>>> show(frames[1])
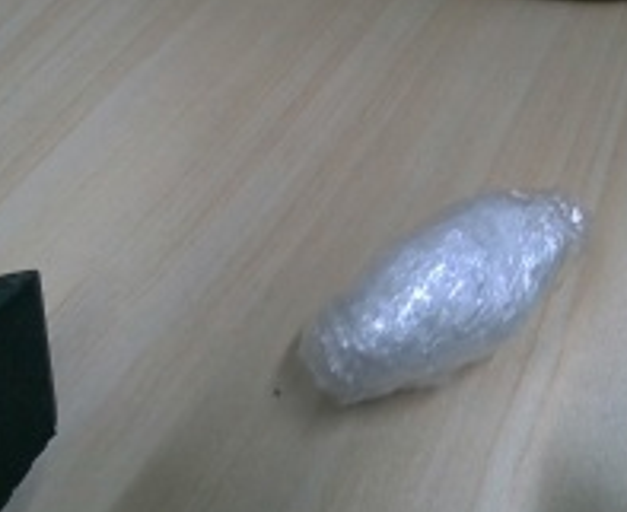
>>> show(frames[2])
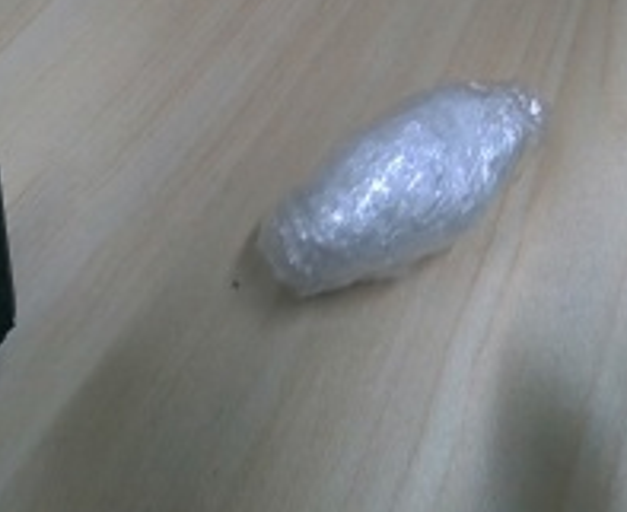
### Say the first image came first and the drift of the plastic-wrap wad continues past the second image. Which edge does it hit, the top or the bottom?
the top

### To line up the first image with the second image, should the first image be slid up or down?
up

